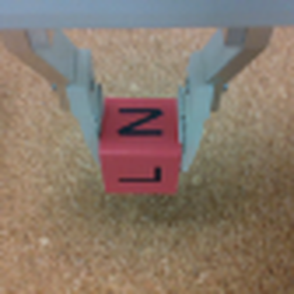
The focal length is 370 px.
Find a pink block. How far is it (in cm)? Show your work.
Pixel: (141, 148)
Edge pixels: (99, 145), (180, 145)
Span in the image = 180 − 99 = 81 px
Actual span ≈ 3.5 cm
Distance = focal length × actual span ÷ span in the image = 370 × 3.5 ÷ 81 = 16.0 cm
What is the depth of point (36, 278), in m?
0.213
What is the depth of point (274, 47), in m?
0.301
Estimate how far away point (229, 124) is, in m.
0.260
